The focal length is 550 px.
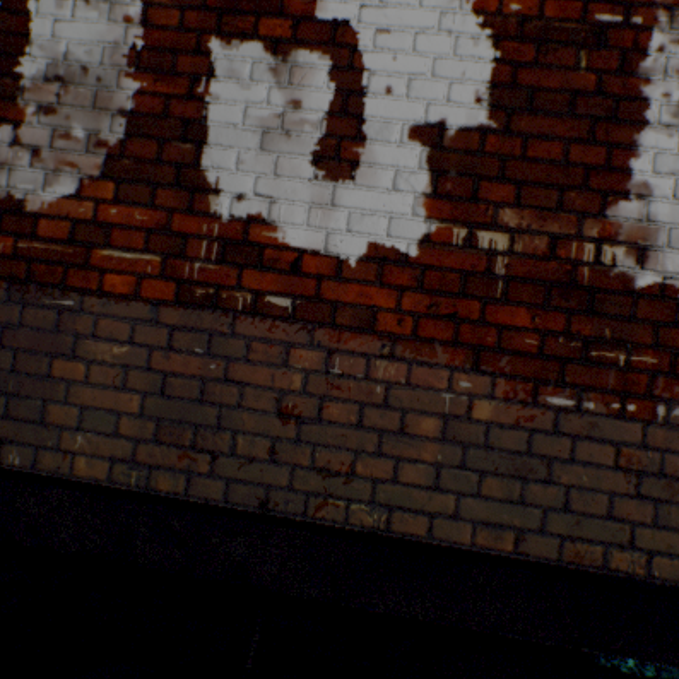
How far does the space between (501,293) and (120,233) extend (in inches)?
59.8

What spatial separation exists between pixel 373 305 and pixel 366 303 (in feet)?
0.09

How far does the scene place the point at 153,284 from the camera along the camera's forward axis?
7.08 ft

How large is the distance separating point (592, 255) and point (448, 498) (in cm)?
106

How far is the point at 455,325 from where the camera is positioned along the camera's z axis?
6.85 feet

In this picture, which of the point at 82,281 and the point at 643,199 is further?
the point at 82,281

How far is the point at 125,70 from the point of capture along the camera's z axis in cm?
214

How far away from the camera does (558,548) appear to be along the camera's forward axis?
6.83 feet

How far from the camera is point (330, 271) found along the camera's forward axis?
2113 mm

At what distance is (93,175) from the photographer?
7.09 ft

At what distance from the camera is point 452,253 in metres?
2.08

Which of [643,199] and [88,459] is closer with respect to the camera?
[643,199]

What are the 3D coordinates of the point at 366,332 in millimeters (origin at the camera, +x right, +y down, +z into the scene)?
(105, -32, 2109)

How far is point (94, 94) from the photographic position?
215 centimetres

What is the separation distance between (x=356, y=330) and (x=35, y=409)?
52.2 inches

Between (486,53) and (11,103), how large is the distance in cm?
194

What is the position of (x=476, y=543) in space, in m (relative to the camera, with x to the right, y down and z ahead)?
(0.51, 0.75, 2.10)

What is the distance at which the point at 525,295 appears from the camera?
207 centimetres

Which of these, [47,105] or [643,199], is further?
[47,105]

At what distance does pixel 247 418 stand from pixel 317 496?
40cm

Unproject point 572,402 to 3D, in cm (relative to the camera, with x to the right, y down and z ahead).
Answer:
(86, 23, 207)
